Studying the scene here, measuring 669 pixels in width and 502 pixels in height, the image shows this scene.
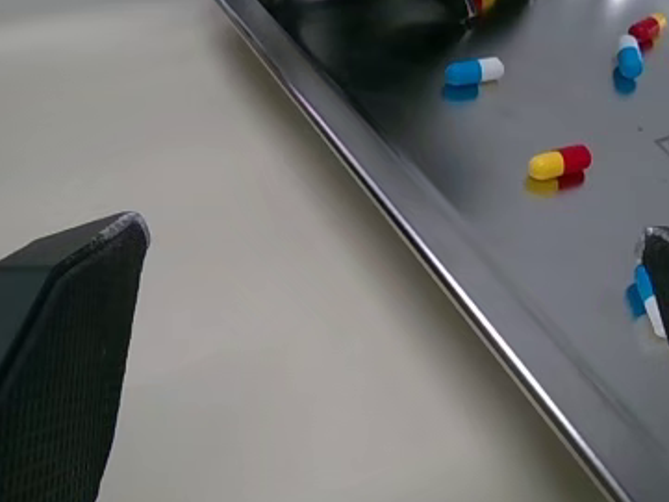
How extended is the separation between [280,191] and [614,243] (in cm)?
9.4

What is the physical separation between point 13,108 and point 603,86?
20.0 cm

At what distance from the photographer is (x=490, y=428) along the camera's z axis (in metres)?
0.159

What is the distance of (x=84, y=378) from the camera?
0.078m

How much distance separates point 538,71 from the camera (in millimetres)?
249

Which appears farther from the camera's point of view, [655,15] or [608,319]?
[655,15]

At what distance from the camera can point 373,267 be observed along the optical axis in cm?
19.1

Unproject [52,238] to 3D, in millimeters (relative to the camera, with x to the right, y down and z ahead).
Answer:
(-34, -2, 87)

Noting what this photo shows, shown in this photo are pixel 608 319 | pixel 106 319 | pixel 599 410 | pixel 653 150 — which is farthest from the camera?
pixel 653 150

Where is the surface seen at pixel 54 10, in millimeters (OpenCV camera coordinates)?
(-114, -97, 286)

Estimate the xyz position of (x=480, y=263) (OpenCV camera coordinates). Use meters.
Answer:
(0.030, 0.003, 0.148)

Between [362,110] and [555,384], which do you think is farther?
[362,110]

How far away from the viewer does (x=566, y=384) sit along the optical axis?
127 millimetres

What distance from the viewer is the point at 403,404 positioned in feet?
0.533

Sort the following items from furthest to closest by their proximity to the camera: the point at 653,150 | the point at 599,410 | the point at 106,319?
the point at 653,150, the point at 599,410, the point at 106,319

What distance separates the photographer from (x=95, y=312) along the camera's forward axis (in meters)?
0.082

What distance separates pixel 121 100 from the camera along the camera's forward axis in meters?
0.243

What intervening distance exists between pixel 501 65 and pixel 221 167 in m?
0.100

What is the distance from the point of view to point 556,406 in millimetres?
124

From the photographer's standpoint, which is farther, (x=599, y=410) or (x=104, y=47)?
(x=104, y=47)

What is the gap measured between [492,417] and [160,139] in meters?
0.134

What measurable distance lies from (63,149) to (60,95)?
0.103 ft

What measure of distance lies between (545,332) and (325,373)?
0.054m
